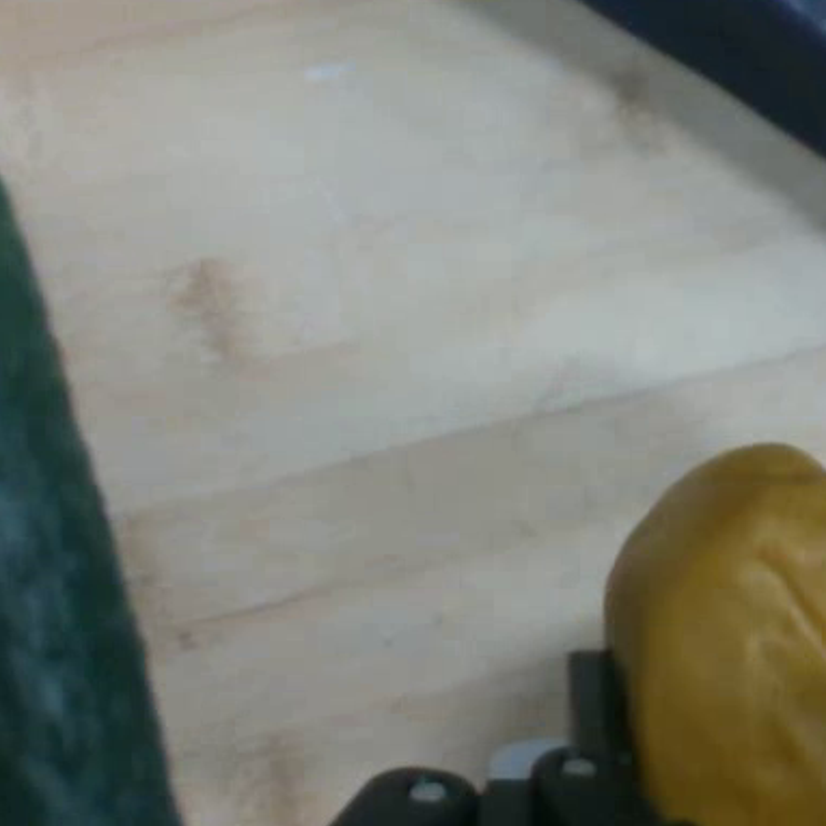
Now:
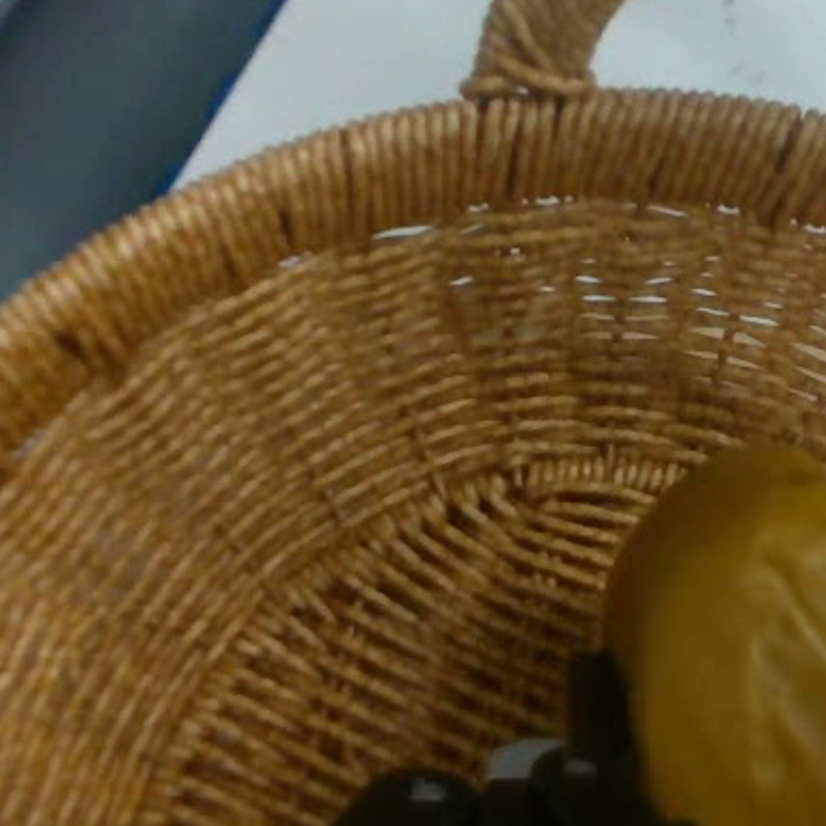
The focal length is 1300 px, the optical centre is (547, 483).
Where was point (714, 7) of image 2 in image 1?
out of view
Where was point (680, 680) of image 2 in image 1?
moved
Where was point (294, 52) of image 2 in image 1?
out of view
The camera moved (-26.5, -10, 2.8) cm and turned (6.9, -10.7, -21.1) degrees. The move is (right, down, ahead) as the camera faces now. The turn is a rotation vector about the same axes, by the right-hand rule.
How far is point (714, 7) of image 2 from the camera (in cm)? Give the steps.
Same point in image 1: out of view, so can't triangulate
Estimated depth ≈ 33.6 cm
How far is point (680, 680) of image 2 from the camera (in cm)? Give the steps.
Same point in image 1: it moved, so can't triangulate
Estimated depth ≈ 15.1 cm
